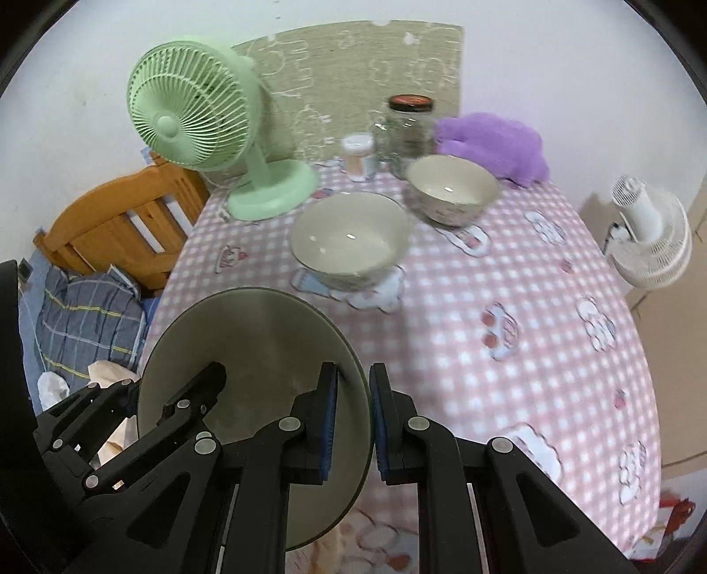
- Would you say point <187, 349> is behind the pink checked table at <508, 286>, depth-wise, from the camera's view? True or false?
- False
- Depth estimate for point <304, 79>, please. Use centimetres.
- 35.3 centimetres
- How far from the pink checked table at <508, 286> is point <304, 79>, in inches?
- 18.3 inches
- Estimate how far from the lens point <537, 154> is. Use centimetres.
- 35.7 centimetres
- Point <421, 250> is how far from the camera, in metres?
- 0.336 metres
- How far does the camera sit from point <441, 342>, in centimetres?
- 26.8 centimetres
